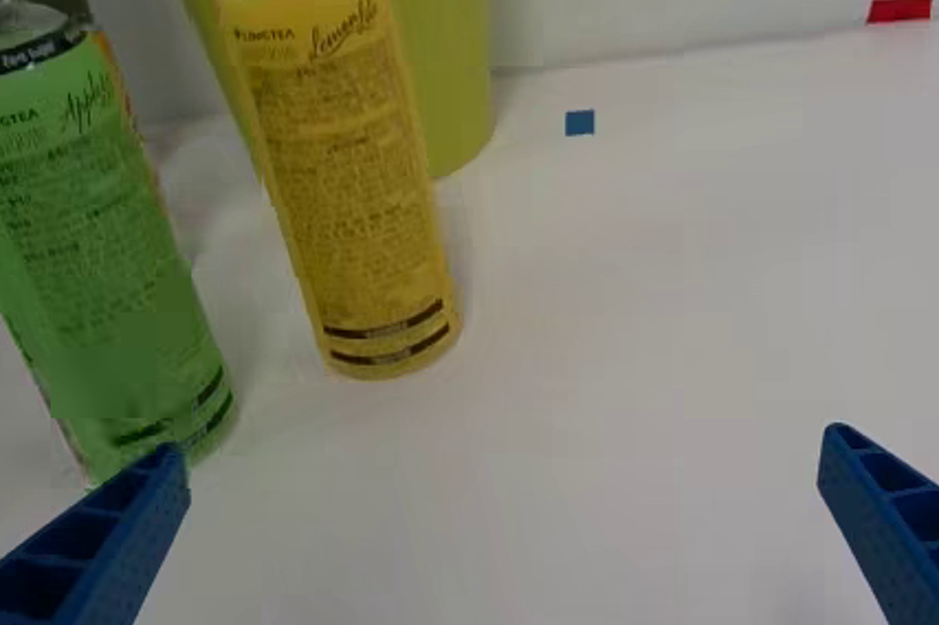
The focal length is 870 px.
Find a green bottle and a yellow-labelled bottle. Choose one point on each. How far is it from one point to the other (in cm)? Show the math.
Green bottle: pixel (78, 243), depth ≈ 27.5 cm
Yellow-labelled bottle: pixel (315, 47), depth ≈ 28.9 cm
Gap in the image plane ≈ 9.8 cm
Depth gap = 28.9 - 27.5 = 1.4 cm
Distance = √(gap in the image plane² + depth gap²) = √(9.8² + 1.4²) = 9.9 cm
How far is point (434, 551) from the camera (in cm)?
27.9
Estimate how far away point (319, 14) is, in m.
0.28
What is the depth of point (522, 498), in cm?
29.3
